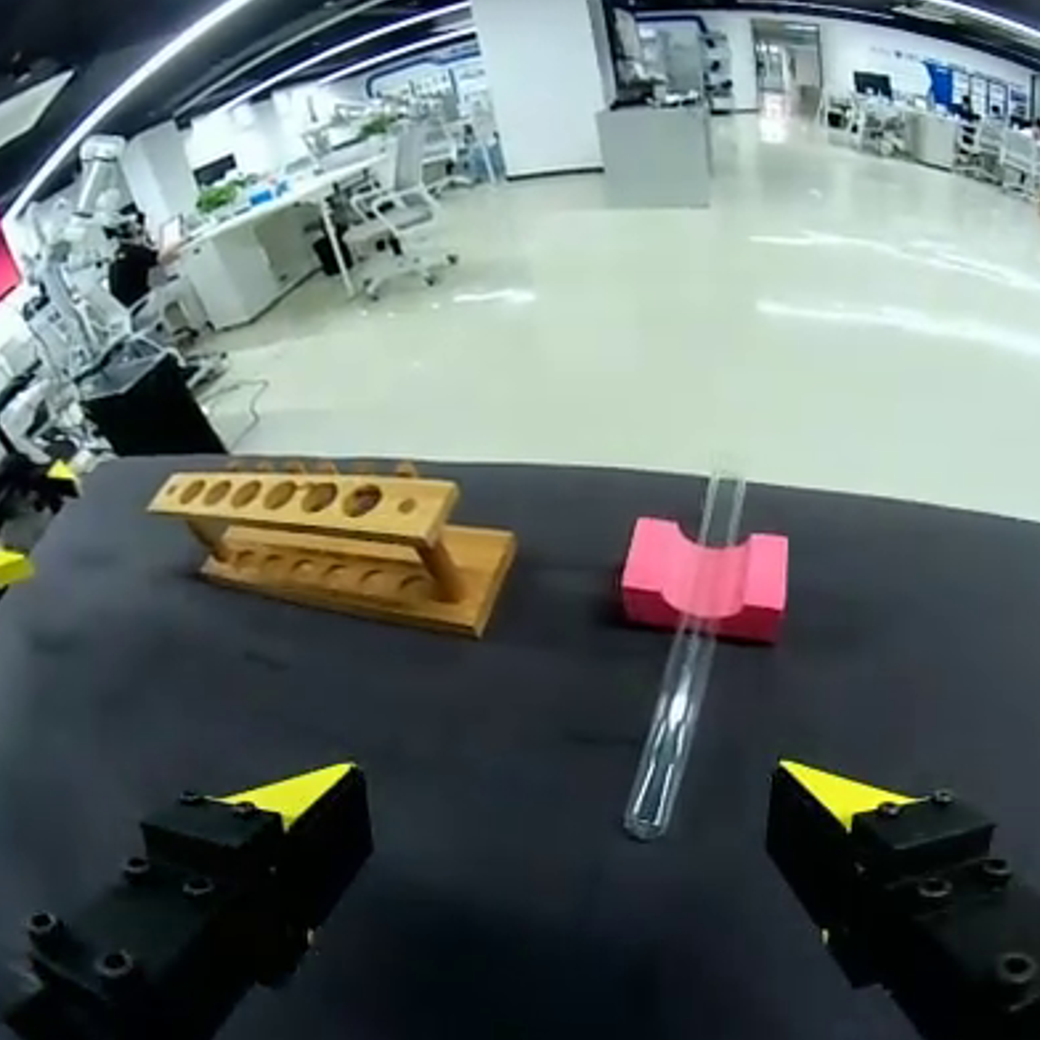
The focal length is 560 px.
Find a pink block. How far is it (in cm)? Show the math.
Location: (733, 587)
Edge pixels: (625, 569), (786, 591)
Apparent size = sqrt((786 - 625)^2 + (591 - 569)^2) = 162 px
True size ≈ 7.8 cm
Depth = focal length * true size / apparent size = 560 * 7.8 / 162 = 27.0 cm
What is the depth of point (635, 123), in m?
2.59
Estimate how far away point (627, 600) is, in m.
0.28
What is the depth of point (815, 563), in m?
0.30
